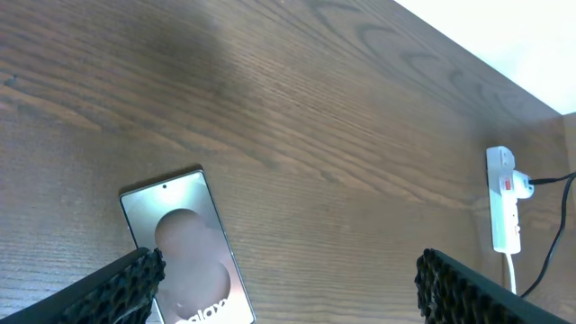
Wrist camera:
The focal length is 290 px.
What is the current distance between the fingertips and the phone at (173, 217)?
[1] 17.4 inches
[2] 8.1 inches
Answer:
[2] 8.1 inches
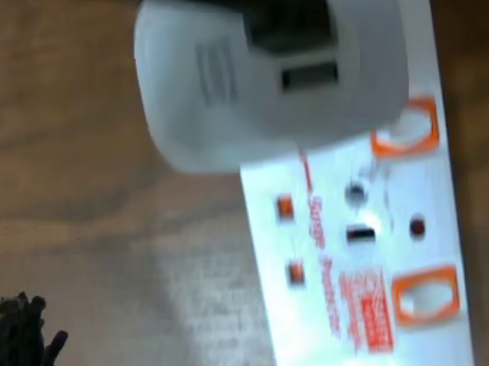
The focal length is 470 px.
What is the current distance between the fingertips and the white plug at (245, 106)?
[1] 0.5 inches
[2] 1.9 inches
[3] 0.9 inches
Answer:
[2] 1.9 inches
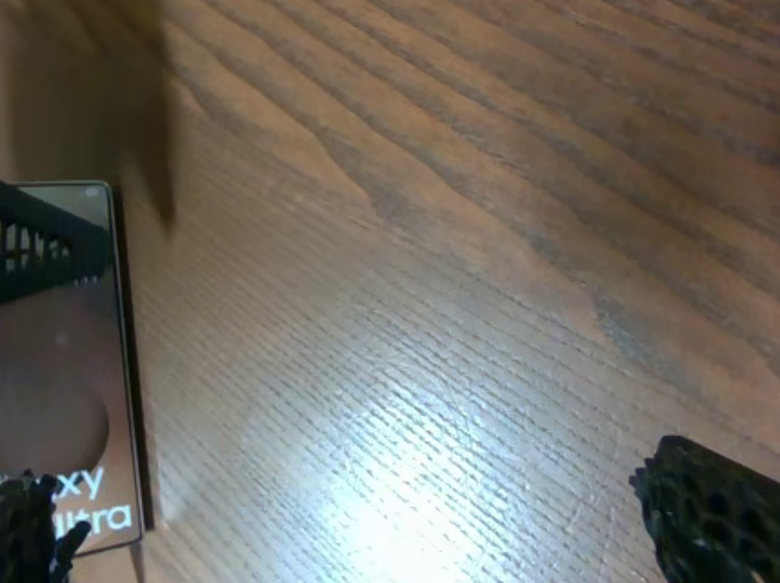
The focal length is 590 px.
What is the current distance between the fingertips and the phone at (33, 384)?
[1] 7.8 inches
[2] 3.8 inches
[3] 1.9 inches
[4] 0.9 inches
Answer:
[1] 7.8 inches
